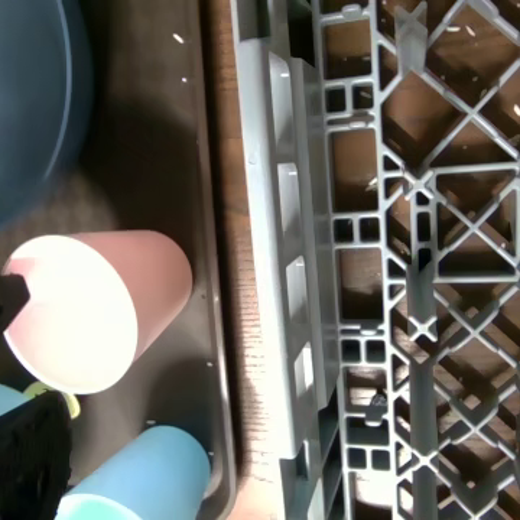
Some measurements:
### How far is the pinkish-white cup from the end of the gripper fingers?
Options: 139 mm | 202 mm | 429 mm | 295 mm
139 mm

